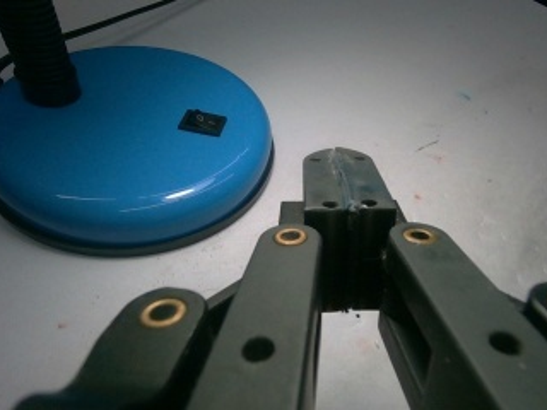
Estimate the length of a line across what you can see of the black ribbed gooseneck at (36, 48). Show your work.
Physical size ≈ 2.3 cm
Edges: (12, 58), (64, 38)
Size in the image = √((64 - 12)² + (58 - 38)²) = 56 px
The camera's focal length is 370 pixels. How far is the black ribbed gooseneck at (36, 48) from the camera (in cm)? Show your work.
Distance = focal length × physical size / size in the image = 370 × 2.3 / 56 = 15.2 cm
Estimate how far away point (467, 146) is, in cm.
26.5
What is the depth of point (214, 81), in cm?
21.8
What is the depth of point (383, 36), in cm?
35.2
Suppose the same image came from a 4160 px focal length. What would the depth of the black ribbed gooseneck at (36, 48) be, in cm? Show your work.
Distance = focal length × physical size / size in the image = 4160 × 2.3 / 56 = 170.9 cm
